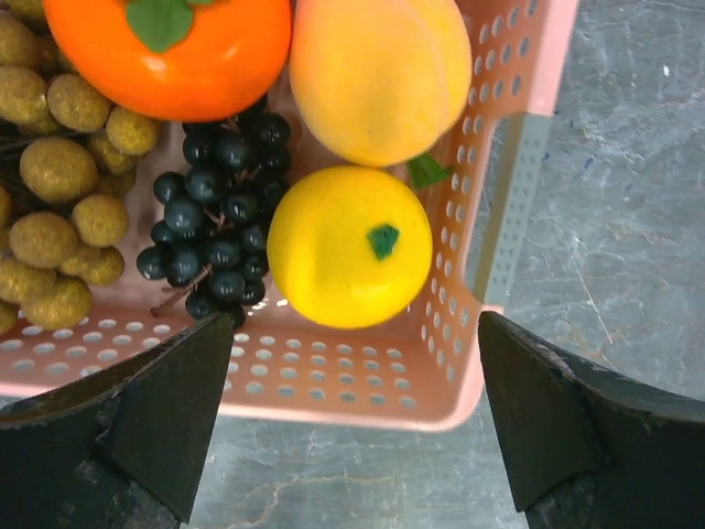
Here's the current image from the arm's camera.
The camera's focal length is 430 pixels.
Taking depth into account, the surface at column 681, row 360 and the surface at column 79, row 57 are 383 millimetres apart.
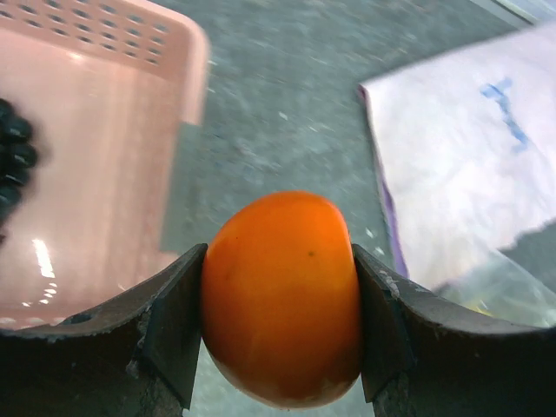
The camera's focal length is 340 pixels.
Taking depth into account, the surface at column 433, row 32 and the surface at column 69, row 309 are 492 millimetres apart.
